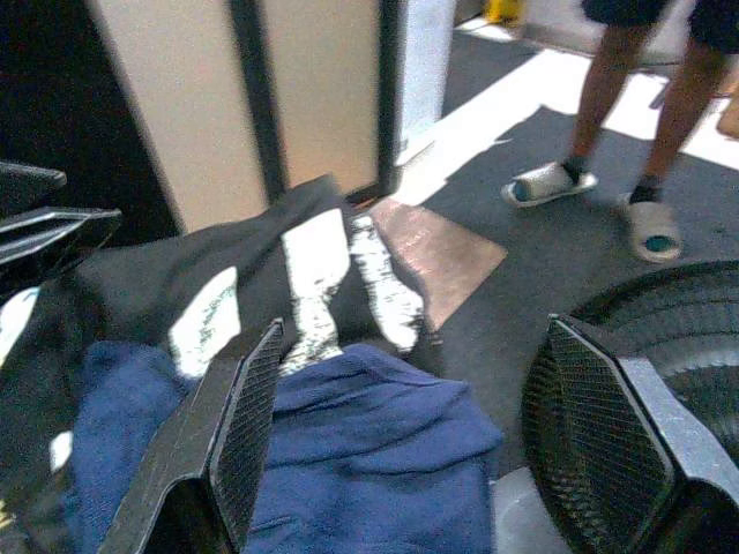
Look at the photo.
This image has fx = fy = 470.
> Which of point <234, 522> and point <237, 164> is at the greater distance from the camera?
Point <237, 164> is farther.
> Is point <635, 463> nearer than 6 inches to the camera or not? True or false?
True
> So how far away from us is point <408, 350> in this picture in inches?
It's roughly 10.8 inches from the lens.
> What distance separates point <411, 234> from the camera in inches?
About 42.3 inches from the camera.
> What depth does the camera see point <133, 456> at in inches?
The camera is 8.1 inches from point <133, 456>.
> distance from camera to point <692, 80> in inches?
Roughly 35.3 inches.
> how far apart point <237, 164> and point <234, 522>
Answer in inches.
Approximately 35.1 inches.
> If I drew a straight line from point <133, 456> to point <635, 463>, how long would it be in inches?
Around 8.1 inches, point to point.
